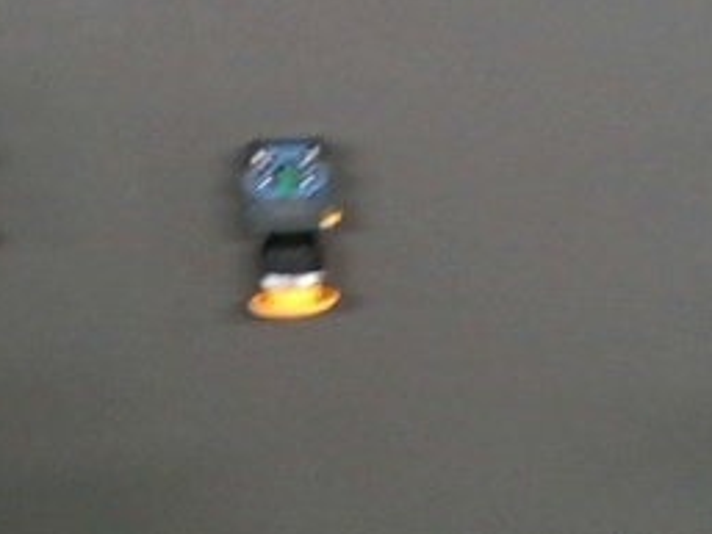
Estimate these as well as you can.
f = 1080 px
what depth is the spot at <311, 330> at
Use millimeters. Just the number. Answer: 518
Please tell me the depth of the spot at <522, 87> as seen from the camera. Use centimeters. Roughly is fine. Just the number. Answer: 49
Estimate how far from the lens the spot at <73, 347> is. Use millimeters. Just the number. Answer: 519
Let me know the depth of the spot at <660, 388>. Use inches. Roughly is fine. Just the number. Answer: 21
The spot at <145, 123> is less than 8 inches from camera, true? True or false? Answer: False
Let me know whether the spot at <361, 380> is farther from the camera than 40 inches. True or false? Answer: False
